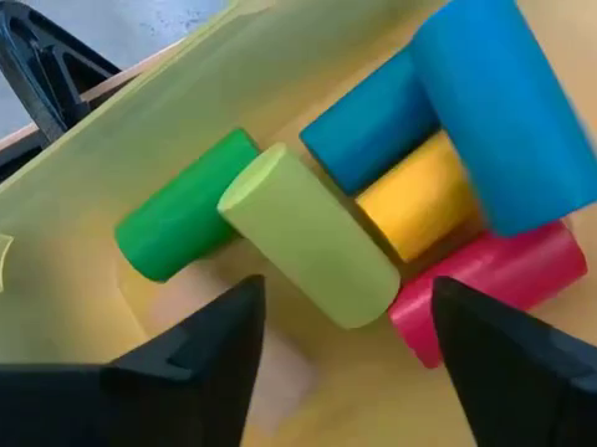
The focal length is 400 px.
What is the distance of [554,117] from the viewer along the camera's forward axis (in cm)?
9.9

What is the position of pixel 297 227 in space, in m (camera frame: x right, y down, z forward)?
(0.000, 0.001, 0.113)

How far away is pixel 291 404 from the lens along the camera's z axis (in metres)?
0.153

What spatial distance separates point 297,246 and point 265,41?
0.067 metres

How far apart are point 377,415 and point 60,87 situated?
0.544 feet

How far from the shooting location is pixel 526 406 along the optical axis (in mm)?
67

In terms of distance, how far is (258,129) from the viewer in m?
0.154

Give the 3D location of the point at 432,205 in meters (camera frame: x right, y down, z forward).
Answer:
(0.040, -0.005, 0.122)

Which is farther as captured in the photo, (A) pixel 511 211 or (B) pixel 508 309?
(A) pixel 511 211

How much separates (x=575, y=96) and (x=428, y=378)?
11.7 cm

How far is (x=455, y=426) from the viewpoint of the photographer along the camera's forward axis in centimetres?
14.4

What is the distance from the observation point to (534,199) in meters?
0.099

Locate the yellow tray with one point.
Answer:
[49, 186]

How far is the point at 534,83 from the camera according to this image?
3.92 inches

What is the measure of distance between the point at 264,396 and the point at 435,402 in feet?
0.210

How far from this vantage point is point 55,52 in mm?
148

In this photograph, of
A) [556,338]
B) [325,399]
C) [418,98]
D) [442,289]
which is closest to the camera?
[556,338]

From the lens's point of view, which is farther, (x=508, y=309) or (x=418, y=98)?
(x=418, y=98)
